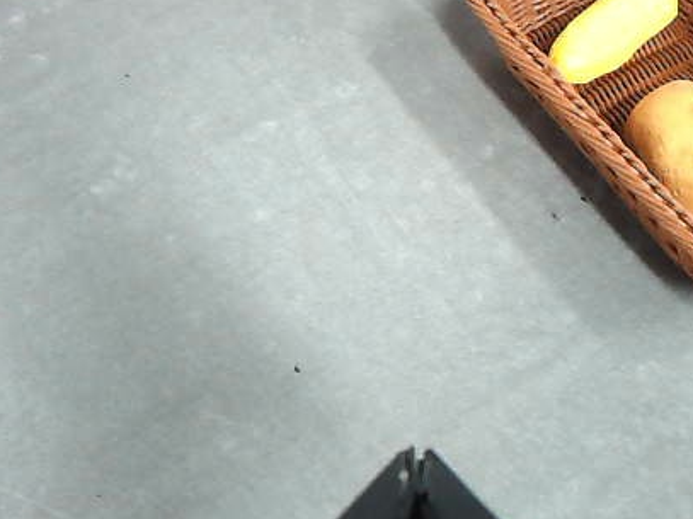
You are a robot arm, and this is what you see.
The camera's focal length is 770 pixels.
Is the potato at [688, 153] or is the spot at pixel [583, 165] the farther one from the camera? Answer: spot at pixel [583, 165]
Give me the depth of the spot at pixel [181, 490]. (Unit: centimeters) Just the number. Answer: 39.7
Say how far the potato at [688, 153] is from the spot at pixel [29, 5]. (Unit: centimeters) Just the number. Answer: 44.6
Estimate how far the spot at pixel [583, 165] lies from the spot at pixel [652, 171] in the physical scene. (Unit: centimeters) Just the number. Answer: 5.7
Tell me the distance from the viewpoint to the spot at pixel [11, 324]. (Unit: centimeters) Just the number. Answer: 44.5
